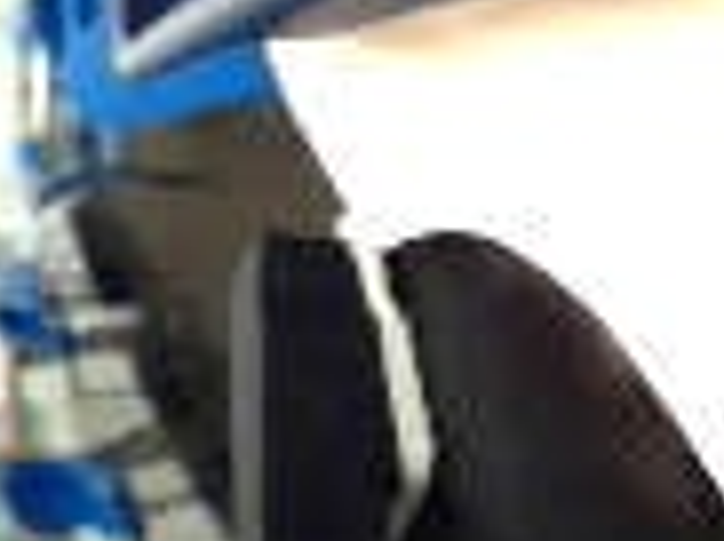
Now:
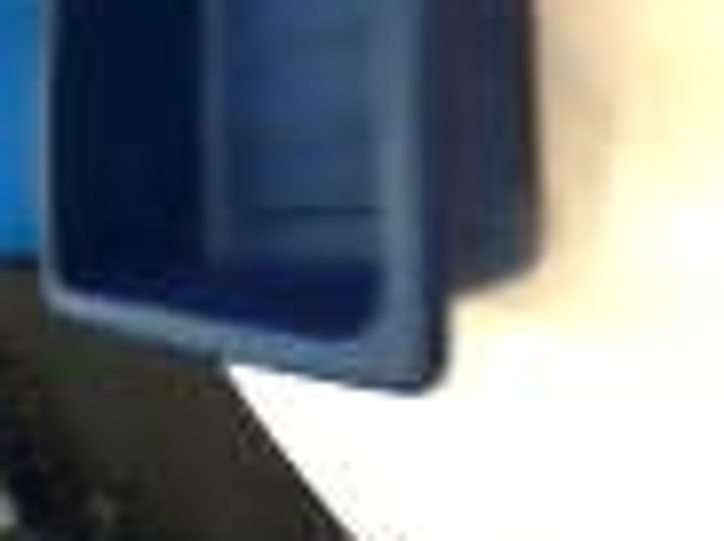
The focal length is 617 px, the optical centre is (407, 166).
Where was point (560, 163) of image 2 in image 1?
out of view
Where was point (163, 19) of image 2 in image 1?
out of view
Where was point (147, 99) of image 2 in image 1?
out of view
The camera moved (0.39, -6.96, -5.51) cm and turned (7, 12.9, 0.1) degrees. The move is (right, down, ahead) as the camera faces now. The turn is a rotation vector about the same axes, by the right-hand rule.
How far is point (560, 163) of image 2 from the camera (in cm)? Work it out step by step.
Same point in image 1: out of view, so can't triangulate
Depth by eye ≈ 21.8 cm
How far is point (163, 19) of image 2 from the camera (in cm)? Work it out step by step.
Same point in image 1: out of view, so can't triangulate
Depth by eye ≈ 32.8 cm
